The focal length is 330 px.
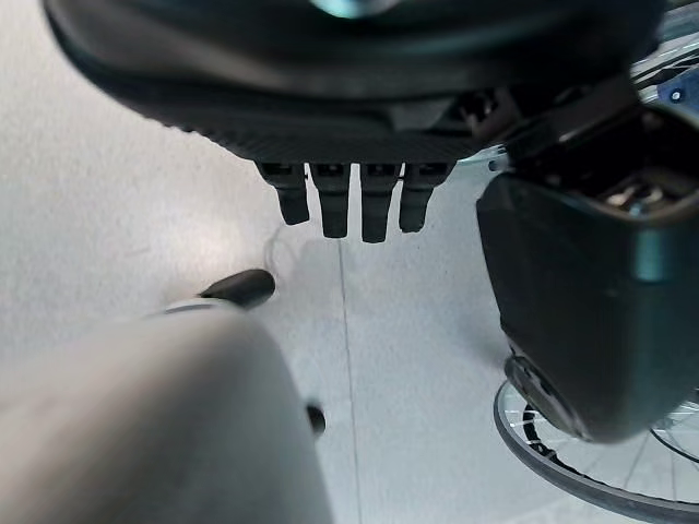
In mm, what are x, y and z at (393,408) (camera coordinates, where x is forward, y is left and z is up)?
(646, -56, -263)

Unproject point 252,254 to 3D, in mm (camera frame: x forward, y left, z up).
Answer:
(564, 192, 33)

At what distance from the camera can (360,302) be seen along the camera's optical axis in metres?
0.606

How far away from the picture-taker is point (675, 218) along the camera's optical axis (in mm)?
41

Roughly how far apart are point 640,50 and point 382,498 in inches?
31.32

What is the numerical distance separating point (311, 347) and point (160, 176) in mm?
377

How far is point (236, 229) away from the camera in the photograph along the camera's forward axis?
553mm

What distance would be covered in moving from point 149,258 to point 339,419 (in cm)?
44.0

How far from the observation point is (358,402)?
2.085 feet

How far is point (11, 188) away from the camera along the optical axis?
1.629 feet

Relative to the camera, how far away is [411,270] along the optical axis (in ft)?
2.003

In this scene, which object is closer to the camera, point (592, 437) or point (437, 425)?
point (592, 437)

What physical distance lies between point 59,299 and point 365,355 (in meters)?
0.506

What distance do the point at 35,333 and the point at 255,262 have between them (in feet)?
1.167

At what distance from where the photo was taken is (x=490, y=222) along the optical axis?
6.1 centimetres

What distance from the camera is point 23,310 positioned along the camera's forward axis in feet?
1.687

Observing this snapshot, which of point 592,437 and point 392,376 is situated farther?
point 392,376

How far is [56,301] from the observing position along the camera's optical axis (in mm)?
518

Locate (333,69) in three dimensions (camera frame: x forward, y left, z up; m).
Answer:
(0.046, 0.004, 0.029)

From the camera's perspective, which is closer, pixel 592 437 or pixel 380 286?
pixel 592 437

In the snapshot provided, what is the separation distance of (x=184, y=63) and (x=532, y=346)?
0.075 metres
